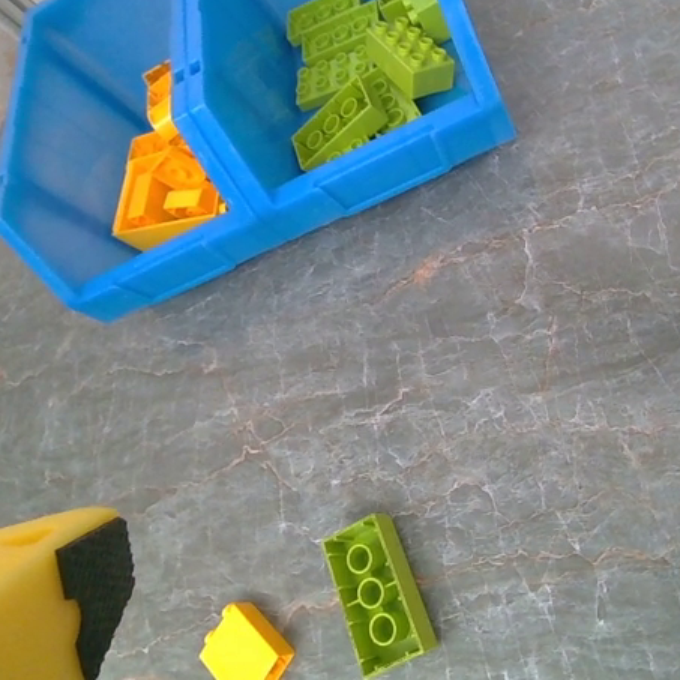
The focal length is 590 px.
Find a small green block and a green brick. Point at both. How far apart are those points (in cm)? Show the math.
Small green block: at (336, 35), depth: about 44.2 cm
Green brick: at (353, 116), depth: about 37.3 cm
Offset in the image plane: about 8.7 cm
Depth offset = 44.2 - 37.3 = 6.9 cm
Total distance = sqrt(offset in the image plane^2 + depth offset^2) = sqrt(8.7^2 + 6.9^2) = 11.1 cm
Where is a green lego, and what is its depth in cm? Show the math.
Position in the image: (391, 628)
Opposite edges: (342, 606), (413, 580)
Apparent size = sqrt((413 - 342)^2 + (606 - 580)^2) = 76 px
Real size: about 3.5 cm
Depth = focal length * real size / apparent size = 590 * 3.5 / 76 = 27.2 cm
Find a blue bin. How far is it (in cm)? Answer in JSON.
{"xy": [210, 15], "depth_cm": 35.7}
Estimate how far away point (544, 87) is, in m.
0.363
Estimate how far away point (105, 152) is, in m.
0.460
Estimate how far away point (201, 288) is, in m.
0.419
